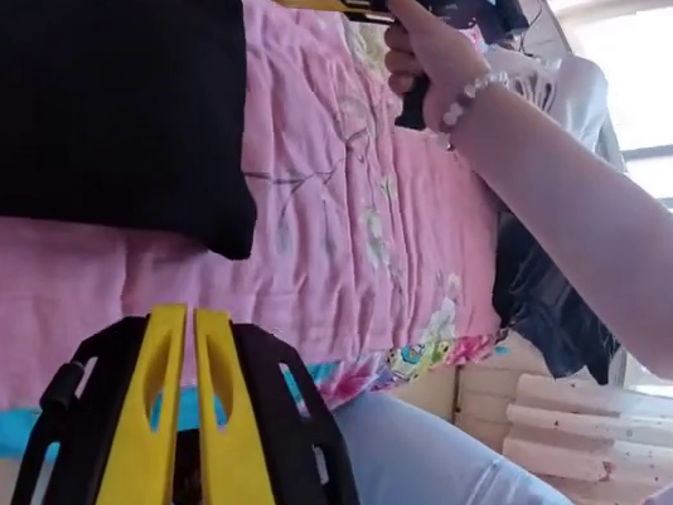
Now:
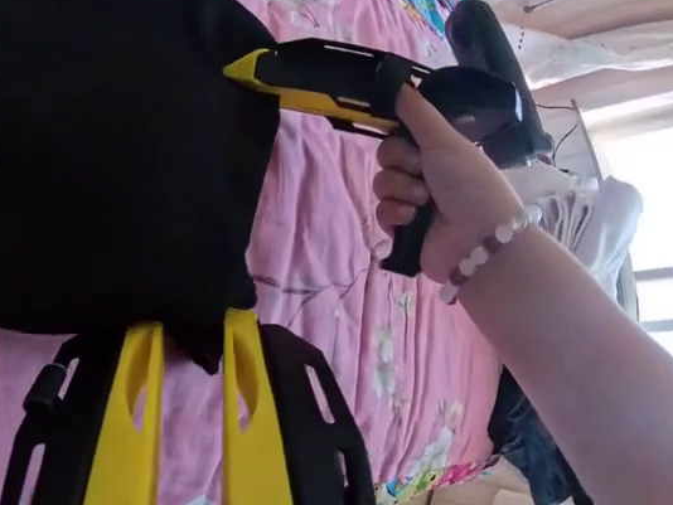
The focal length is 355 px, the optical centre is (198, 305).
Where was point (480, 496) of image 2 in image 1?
[504, 383]
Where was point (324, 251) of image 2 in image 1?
[303, 146]
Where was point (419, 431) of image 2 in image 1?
[421, 299]
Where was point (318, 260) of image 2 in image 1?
[298, 154]
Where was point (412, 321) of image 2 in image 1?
[396, 202]
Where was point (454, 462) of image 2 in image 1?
[463, 334]
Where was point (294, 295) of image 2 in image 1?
[283, 185]
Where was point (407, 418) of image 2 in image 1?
[407, 288]
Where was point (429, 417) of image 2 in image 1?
[428, 287]
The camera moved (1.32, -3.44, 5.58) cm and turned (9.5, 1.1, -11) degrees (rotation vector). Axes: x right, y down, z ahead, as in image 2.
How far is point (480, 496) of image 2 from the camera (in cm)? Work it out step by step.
In image 1: (504, 383)
Lens distortion: too large to triangulate
Depth by eye ≈ 145.8 cm
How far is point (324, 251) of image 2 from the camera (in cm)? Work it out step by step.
In image 1: (303, 146)
Lens distortion: too large to triangulate
Depth by eye ≈ 30.1 cm
